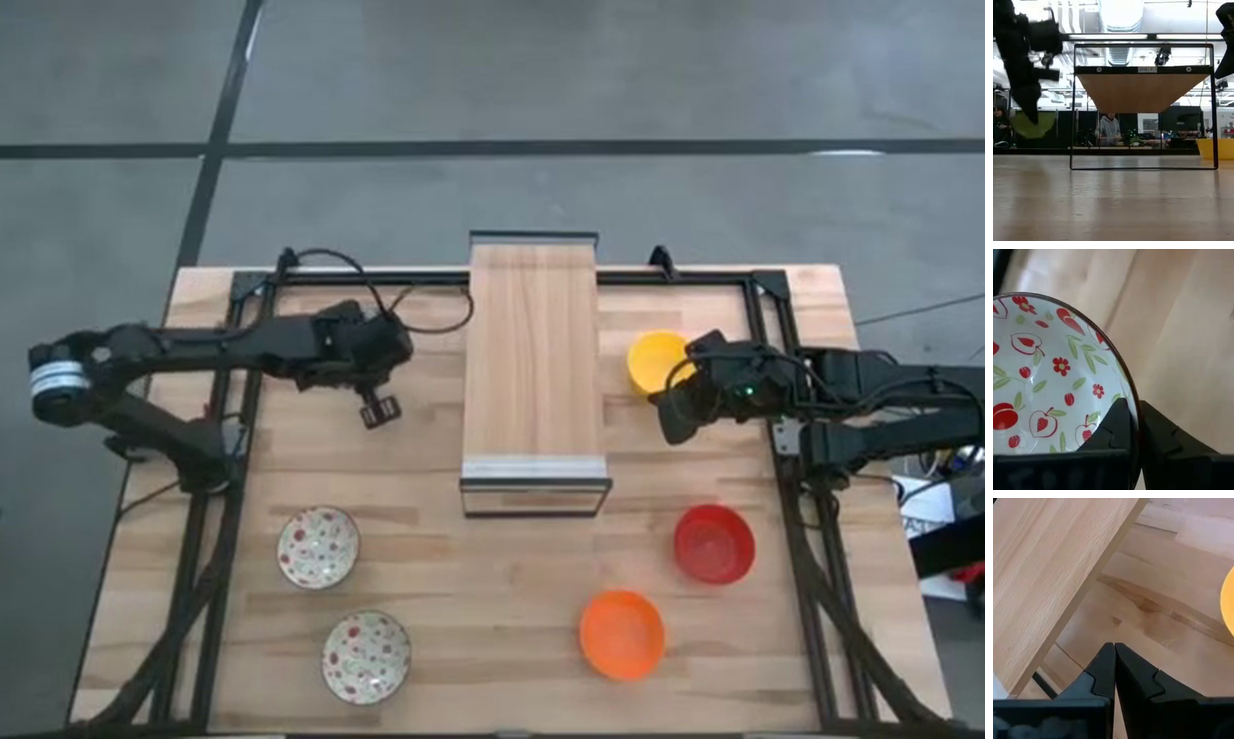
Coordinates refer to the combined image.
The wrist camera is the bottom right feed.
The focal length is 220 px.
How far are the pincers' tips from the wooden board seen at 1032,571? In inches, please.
Approximately 4.9in
